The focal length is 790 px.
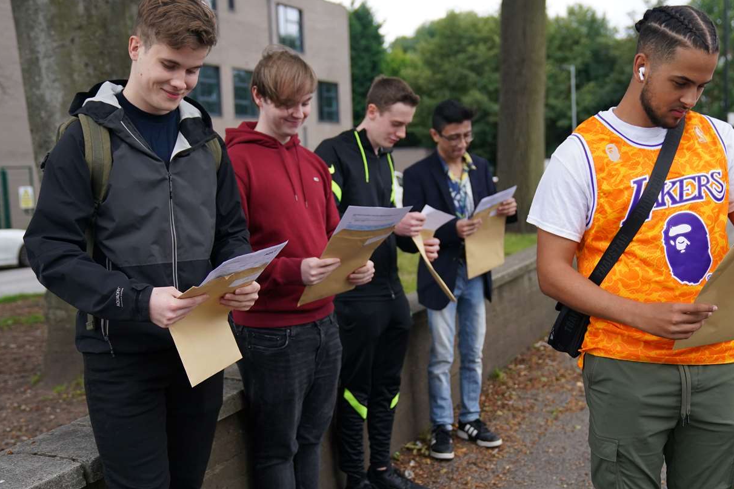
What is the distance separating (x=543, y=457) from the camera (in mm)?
4815

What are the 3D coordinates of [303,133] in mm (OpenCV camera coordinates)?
(-2931, -5195, 37291)

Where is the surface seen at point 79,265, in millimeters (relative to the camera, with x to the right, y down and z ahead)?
(-775, 56, 2191)

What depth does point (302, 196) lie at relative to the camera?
3.37 meters

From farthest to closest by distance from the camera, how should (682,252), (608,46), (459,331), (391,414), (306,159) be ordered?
(608,46), (459,331), (391,414), (306,159), (682,252)

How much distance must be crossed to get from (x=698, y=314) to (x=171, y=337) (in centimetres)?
152

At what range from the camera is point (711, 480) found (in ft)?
7.85

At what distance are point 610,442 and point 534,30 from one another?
923 cm

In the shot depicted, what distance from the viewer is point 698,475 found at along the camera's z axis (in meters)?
2.40

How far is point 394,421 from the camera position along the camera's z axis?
4712 mm

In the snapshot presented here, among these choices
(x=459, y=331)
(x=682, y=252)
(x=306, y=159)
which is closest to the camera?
(x=682, y=252)

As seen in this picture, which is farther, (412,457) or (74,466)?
(412,457)

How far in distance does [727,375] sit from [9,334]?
6487 millimetres

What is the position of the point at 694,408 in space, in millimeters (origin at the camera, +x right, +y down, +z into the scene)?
(993, 497, 2343)

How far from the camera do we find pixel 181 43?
93.3 inches

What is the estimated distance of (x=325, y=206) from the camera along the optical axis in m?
3.55

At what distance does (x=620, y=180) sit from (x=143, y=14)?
1.51 meters

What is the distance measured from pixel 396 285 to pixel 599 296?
191 cm

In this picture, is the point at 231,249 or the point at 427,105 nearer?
the point at 231,249

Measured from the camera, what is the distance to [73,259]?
2.20m

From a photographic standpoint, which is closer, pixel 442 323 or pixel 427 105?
pixel 442 323

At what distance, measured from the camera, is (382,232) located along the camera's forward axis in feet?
11.0

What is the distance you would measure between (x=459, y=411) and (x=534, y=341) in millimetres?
2345
